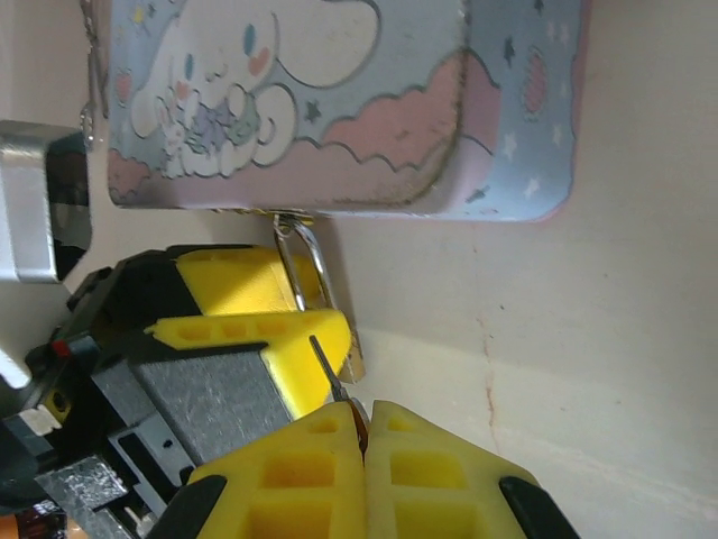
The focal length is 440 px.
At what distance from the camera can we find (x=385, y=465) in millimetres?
68

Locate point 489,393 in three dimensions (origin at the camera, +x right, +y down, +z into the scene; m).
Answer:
(0.046, 0.043, 0.152)

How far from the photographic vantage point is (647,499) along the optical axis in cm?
12.0

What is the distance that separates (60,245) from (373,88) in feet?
0.36

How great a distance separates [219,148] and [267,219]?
10.7cm

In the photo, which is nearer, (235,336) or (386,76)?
(386,76)

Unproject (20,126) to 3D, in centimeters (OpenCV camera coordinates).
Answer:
(-10.1, -4.3, 13.2)

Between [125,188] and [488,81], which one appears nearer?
[488,81]

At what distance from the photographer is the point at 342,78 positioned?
95mm

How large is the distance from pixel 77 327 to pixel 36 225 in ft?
0.12

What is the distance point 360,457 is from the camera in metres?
0.07

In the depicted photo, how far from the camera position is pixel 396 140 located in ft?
0.28

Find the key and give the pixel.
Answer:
(333,376)

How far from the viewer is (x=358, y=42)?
92 millimetres

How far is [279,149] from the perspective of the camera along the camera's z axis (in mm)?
110

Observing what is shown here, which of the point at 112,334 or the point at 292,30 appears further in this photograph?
the point at 112,334

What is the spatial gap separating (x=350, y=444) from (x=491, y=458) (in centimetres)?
2.3

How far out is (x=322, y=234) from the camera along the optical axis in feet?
0.68
